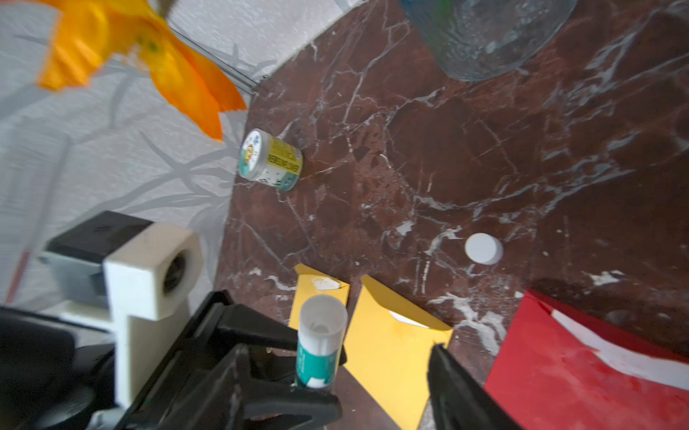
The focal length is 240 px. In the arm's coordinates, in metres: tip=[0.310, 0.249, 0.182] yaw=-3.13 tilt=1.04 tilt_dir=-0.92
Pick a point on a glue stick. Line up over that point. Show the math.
Glue stick: pixel (320, 342)
Where the gripper would land: (479, 324)
Gap right in the image ≈ -0.019 m
Gap up in the image ≈ 0.001 m
Image right, in the arm's axes = (cos(yaw), sin(yaw)) = (cos(-3.13), sin(-3.13)) = (-1.000, -0.012)
Image up, in the arm's axes = (-sin(yaw), cos(yaw)) = (0.012, -1.000)
Move = gap right × image right + gap up × image up = -0.019 × (-1.000, -0.012) + 0.001 × (0.012, -1.000) = (0.019, -0.001) m
New position = tip + move = (0.310, 0.249) + (0.019, -0.001) = (0.329, 0.248) m
Distance to move = √(0.019² + (-0.001)²) = 0.019 m
Lined up before moving (within 0.02 m)? 0.019 < 0.02, so yes
